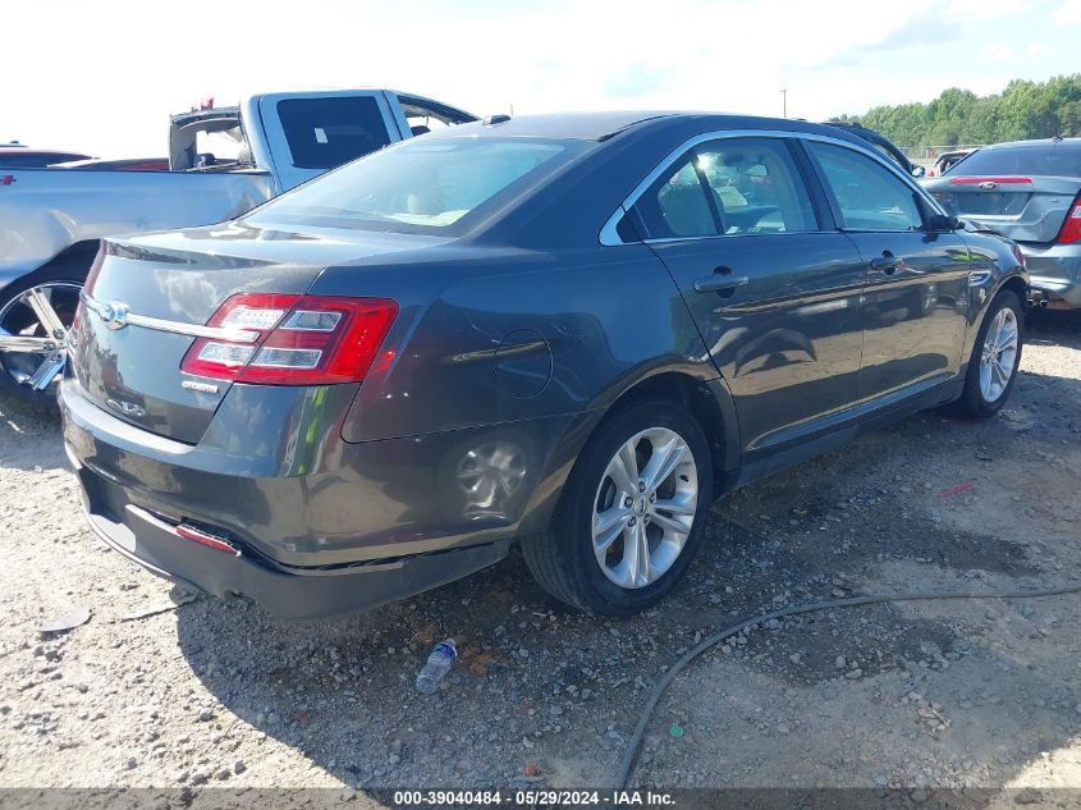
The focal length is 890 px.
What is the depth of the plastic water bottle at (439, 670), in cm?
281.8
